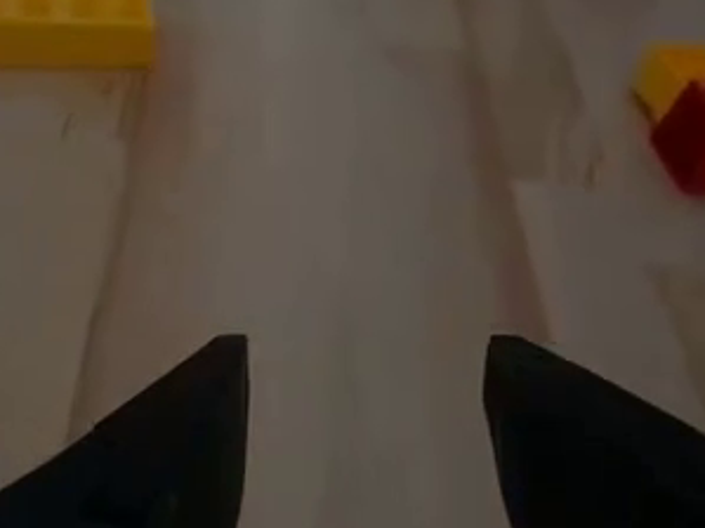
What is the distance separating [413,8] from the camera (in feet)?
1.139

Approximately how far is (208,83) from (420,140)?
3.23 inches

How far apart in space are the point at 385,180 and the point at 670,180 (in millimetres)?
124

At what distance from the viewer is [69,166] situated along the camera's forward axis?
23.7 cm

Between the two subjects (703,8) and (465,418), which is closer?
(465,418)

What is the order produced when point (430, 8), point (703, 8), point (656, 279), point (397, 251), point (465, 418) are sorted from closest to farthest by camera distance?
1. point (465, 418)
2. point (397, 251)
3. point (656, 279)
4. point (430, 8)
5. point (703, 8)

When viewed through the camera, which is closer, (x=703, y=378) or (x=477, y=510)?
(x=477, y=510)

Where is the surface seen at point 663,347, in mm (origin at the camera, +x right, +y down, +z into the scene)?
(101, 27, 255)

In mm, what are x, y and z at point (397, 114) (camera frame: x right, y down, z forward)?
(17, -58, 295)

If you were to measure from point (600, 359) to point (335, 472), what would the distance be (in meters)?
0.098

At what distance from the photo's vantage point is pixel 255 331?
21.7 cm

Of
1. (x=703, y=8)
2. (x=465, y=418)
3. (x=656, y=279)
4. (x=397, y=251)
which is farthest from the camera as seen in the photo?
(x=703, y=8)

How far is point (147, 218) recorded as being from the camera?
232 millimetres

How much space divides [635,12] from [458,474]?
0.292 meters

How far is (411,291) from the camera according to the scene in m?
0.242

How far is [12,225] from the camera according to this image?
21.8cm

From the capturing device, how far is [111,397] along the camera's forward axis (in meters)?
0.193

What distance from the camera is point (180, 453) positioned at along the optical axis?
0.231 ft

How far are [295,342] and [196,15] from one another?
156 mm

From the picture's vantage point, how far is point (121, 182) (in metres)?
0.238

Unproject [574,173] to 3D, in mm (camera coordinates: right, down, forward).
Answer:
(85, -35, 301)

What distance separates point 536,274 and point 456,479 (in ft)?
0.277
